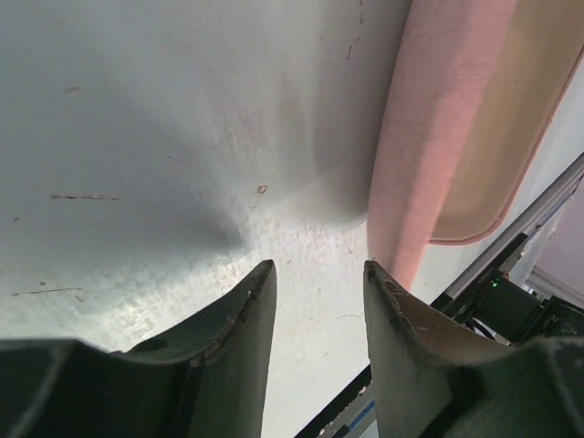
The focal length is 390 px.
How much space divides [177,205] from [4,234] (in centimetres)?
4.2

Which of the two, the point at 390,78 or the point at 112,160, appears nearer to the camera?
the point at 112,160

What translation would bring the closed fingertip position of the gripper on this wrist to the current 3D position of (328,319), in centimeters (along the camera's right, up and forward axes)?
(1.3, -4.4, 9.1)

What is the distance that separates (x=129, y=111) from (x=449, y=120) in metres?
0.087

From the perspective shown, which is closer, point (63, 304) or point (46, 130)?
point (46, 130)

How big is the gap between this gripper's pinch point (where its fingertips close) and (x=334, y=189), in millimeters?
40

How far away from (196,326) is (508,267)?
1.763 feet

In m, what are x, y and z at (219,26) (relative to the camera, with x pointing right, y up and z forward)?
(-0.018, 0.049, 0.102)

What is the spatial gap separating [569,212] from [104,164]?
768 mm

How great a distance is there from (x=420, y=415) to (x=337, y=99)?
0.112 meters

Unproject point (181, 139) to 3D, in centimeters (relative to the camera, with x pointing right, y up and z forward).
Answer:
(-3.0, 2.2, 11.2)

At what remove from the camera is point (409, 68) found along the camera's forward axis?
0.118 m

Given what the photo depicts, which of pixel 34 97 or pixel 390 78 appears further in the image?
pixel 390 78

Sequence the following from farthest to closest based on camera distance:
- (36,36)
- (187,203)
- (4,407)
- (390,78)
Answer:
(390,78), (187,203), (36,36), (4,407)

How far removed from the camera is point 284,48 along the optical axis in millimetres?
118

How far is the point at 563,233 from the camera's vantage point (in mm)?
676

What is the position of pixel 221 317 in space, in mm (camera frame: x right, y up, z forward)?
(-16, -22, 91)

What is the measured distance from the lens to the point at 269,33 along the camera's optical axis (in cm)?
11.2

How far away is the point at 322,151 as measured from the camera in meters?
0.153

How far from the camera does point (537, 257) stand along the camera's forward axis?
716 millimetres

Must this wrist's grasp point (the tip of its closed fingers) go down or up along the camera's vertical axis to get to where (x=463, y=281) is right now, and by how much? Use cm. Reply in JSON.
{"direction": "down", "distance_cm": 5.1}

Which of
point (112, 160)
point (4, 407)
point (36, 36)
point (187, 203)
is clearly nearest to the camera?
point (4, 407)

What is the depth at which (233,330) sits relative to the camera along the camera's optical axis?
0.272ft

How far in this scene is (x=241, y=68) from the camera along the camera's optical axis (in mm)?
112

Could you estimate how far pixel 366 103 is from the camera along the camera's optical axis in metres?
0.156

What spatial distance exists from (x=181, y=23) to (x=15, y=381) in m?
0.086

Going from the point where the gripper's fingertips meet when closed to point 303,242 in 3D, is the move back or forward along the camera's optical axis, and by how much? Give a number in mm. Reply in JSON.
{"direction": "forward", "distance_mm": 28}
